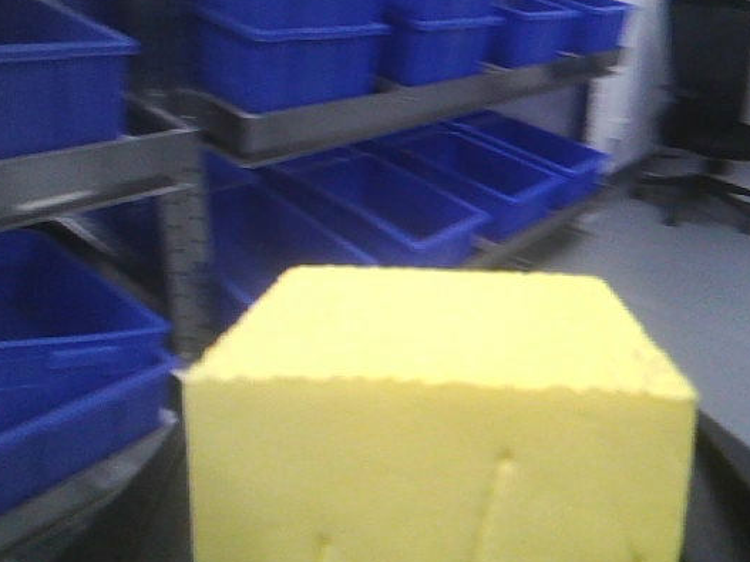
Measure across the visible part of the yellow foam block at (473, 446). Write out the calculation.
Actual size ~ 5.7 cm
Edge pixels: (187, 446), (692, 446)
Size in pixels = 692 - 187 = 505 px
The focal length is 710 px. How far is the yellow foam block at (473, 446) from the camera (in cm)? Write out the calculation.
Depth = focal length * actual size / size in pixels = 710 * 5.7 / 505 = 8.0 cm
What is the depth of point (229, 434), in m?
0.078
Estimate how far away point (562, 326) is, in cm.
9.3
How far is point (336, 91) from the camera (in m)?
1.358
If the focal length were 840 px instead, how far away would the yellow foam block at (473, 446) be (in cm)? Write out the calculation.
Depth = focal length * actual size / size in pixels = 840 * 5.7 / 505 = 9.5 cm
